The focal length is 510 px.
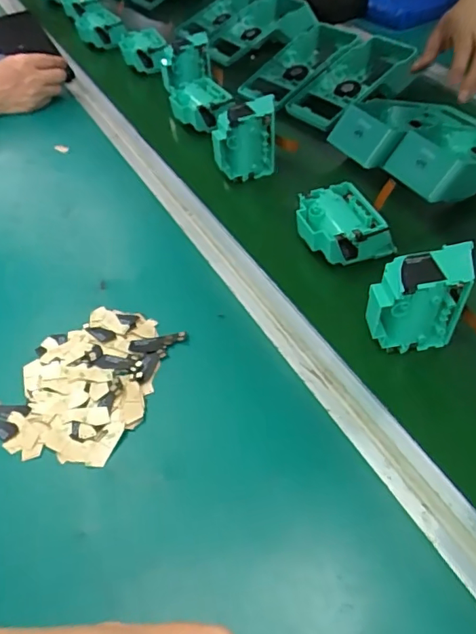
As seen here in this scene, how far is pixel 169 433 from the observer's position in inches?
14.35

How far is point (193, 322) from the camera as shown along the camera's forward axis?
0.44 m

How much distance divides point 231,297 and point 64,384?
157 millimetres

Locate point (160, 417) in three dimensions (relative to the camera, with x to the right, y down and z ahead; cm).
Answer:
(-5.7, 7.4, 37.4)

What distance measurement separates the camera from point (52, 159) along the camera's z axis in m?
0.63

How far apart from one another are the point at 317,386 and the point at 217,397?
0.08m

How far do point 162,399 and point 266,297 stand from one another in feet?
0.43

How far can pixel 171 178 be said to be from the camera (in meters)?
0.59

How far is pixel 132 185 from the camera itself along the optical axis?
578 mm

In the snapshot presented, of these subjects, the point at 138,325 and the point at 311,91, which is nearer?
the point at 138,325

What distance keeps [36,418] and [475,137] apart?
544 millimetres

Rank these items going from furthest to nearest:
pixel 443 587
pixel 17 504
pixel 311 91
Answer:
pixel 311 91 → pixel 17 504 → pixel 443 587

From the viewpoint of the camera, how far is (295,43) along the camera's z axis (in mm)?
765

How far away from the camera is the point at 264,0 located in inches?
35.52

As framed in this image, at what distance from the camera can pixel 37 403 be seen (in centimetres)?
38.1

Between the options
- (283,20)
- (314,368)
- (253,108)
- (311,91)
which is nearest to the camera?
(314,368)

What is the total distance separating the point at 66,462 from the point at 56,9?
1.04 m

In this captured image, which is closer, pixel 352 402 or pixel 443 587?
pixel 443 587

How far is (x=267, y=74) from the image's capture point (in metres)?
0.73

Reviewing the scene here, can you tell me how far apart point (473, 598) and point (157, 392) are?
0.792 ft

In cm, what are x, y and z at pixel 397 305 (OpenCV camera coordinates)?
(11.5, -0.8, 36.7)

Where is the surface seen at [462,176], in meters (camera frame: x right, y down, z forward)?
(0.221, -0.138, 0.498)

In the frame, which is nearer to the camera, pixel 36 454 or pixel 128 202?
pixel 36 454
